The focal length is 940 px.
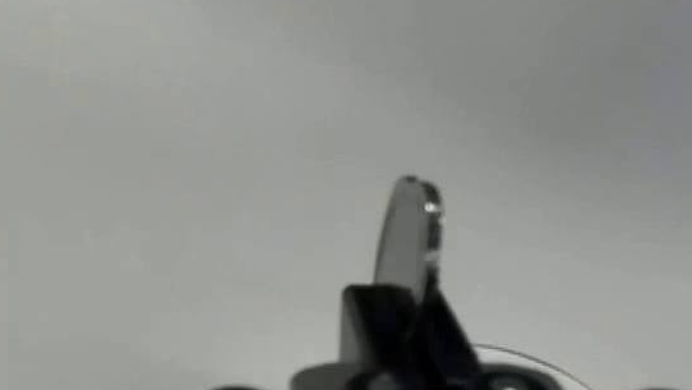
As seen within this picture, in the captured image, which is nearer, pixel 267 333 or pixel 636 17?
pixel 267 333

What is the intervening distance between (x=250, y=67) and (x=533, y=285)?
0.409 ft

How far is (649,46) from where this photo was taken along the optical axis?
1.182 ft

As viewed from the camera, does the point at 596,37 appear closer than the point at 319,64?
No

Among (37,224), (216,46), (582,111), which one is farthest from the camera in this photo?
(582,111)

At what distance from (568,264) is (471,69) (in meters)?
0.08

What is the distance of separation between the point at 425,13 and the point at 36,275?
0.16 m

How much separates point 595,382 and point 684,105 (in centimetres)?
10.6

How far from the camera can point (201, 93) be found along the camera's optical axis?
31.7 cm

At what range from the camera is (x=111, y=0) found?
0.31 m

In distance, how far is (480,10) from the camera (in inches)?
13.59

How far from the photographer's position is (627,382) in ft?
1.13

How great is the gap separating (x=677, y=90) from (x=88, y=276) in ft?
0.73

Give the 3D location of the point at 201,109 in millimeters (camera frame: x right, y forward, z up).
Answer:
(-49, 316, 29)

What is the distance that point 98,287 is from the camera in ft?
0.99

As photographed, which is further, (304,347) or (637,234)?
(637,234)

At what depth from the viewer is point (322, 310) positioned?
1.049ft

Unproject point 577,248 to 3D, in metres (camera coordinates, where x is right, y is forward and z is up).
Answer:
(0.081, 0.345, -0.019)

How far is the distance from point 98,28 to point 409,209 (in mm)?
176

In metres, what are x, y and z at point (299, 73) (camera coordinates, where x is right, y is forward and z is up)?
(-0.017, 0.326, 0.042)

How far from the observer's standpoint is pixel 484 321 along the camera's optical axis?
0.33 meters

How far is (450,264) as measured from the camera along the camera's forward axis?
333 millimetres

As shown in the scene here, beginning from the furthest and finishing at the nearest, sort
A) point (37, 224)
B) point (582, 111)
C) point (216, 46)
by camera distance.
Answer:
point (582, 111)
point (216, 46)
point (37, 224)
